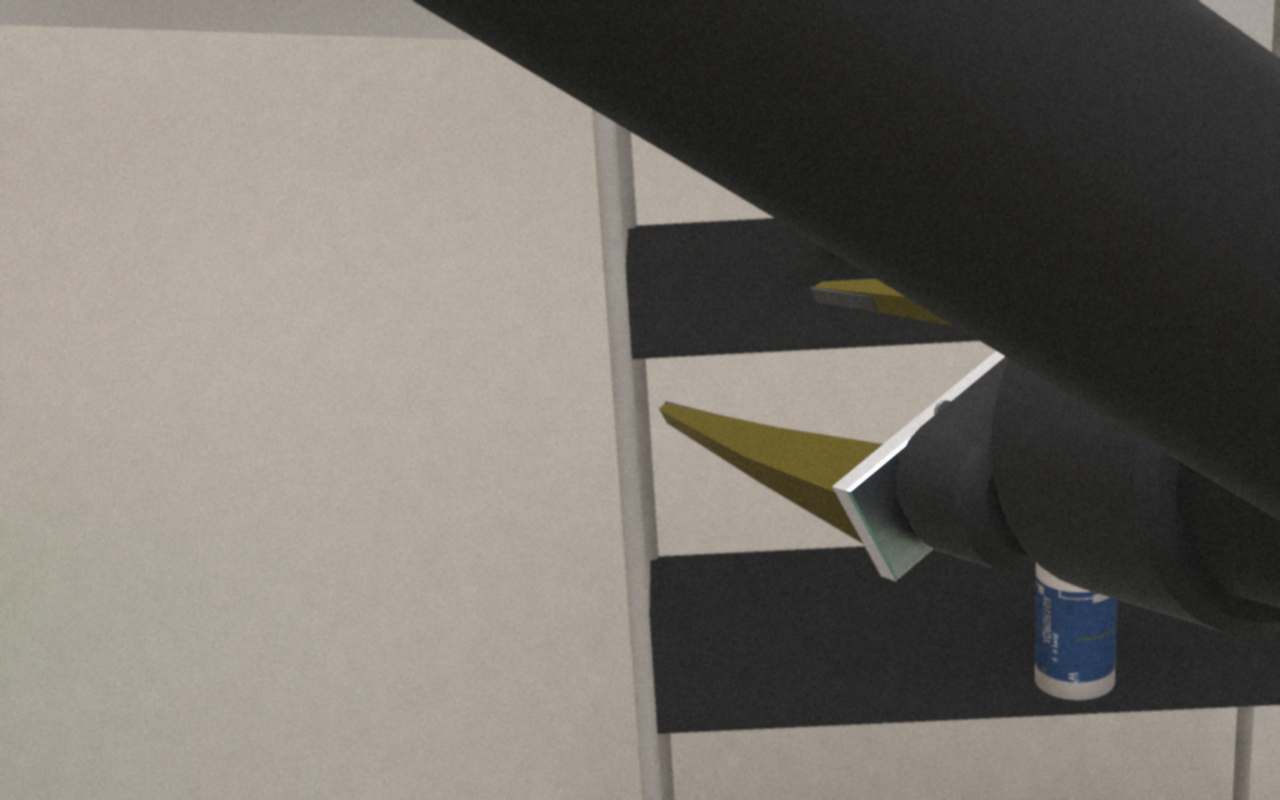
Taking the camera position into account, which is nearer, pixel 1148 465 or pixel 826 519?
pixel 1148 465

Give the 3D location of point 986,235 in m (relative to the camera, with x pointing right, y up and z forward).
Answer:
(0.042, 0.020, 0.257)

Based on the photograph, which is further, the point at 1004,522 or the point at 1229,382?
the point at 1004,522

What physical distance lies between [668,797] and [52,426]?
144.6cm

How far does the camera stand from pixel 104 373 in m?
3.269

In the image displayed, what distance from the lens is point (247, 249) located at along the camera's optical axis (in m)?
3.790

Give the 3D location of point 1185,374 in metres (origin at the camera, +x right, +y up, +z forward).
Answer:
(0.069, 0.003, 0.271)

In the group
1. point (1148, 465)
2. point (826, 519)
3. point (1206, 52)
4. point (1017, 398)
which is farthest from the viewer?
point (826, 519)

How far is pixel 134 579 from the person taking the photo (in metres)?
2.615

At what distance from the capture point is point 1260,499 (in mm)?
295

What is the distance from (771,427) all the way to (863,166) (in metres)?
0.242

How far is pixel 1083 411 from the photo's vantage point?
38.2cm

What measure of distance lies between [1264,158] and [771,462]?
22.0cm

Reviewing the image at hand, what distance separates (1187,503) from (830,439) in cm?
11.2

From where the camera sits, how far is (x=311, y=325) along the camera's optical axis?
3.409 m

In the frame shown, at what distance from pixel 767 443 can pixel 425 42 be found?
190.38 inches

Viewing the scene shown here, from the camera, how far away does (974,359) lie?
10.179 feet

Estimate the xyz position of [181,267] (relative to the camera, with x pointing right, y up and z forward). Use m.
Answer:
(-0.798, 0.231, 3.720)

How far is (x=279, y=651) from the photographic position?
7.953 feet

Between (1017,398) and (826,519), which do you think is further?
(826,519)

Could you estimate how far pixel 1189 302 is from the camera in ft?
0.866

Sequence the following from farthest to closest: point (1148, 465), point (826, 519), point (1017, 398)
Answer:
point (826, 519), point (1017, 398), point (1148, 465)

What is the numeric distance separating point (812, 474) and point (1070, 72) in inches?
8.35
